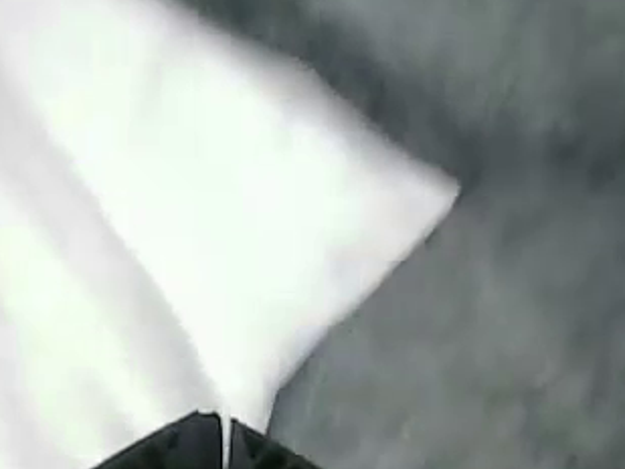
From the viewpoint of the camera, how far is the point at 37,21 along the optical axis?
18.8 centimetres

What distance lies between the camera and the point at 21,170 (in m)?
0.198

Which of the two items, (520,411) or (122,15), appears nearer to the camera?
(122,15)

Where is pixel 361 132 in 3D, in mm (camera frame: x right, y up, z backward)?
(10, 22, -199)

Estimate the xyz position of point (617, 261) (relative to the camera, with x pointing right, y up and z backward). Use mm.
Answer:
(70, -6, -211)

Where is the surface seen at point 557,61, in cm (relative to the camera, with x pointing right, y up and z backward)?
(5.1, 3.6, -19.7)

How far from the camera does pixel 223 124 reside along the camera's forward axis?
0.646 ft

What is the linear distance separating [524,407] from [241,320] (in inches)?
2.86

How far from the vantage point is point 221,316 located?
0.693ft

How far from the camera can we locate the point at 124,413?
21.9 centimetres

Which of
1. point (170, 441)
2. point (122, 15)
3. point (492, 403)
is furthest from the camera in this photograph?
point (492, 403)

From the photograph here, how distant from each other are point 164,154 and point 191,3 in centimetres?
3.2

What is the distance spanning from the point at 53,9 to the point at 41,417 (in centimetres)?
9.6

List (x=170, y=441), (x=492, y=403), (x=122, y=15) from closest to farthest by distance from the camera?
(x=170, y=441) < (x=122, y=15) < (x=492, y=403)

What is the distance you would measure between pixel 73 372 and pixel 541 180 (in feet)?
0.384

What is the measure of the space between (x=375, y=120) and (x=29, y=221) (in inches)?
3.13

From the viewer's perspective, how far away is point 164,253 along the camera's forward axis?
206 millimetres

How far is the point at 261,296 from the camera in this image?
21.0 centimetres

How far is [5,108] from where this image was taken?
0.635 ft

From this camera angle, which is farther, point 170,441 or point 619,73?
point 619,73

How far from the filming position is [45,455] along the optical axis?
0.221 m

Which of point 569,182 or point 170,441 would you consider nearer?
point 170,441

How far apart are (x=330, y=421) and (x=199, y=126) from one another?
0.258ft
